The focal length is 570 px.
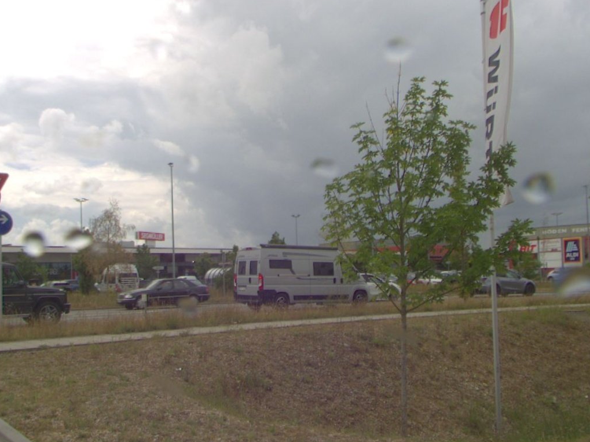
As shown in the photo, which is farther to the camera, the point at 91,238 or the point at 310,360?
the point at 91,238

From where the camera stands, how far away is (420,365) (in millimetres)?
12411

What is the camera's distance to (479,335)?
47.6 ft

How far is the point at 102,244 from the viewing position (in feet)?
115

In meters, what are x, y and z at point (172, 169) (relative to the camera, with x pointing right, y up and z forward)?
(-9.90, 4.05, 45.56)

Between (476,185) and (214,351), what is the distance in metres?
5.23

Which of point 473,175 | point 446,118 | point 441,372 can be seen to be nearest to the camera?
point 446,118

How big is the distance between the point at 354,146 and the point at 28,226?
9.19 metres

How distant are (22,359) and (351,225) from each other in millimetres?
5671

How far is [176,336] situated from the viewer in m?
11.6

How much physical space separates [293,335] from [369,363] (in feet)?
5.36

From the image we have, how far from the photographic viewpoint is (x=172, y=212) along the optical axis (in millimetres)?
45143

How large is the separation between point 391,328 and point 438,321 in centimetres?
141

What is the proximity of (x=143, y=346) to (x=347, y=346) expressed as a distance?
14.1 feet

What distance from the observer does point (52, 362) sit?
8458mm

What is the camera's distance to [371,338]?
12.7 m

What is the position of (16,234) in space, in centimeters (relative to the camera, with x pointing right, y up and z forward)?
(-683, -29, 1333)

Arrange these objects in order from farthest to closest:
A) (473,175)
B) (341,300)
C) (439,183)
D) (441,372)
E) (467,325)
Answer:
1. (341,300)
2. (467,325)
3. (441,372)
4. (473,175)
5. (439,183)

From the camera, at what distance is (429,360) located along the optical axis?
12.7 metres

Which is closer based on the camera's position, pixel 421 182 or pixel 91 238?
pixel 421 182

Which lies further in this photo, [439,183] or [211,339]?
[211,339]

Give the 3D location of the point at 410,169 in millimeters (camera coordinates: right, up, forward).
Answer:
(1643, 694, 8447)

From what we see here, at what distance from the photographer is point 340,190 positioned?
9.10 meters
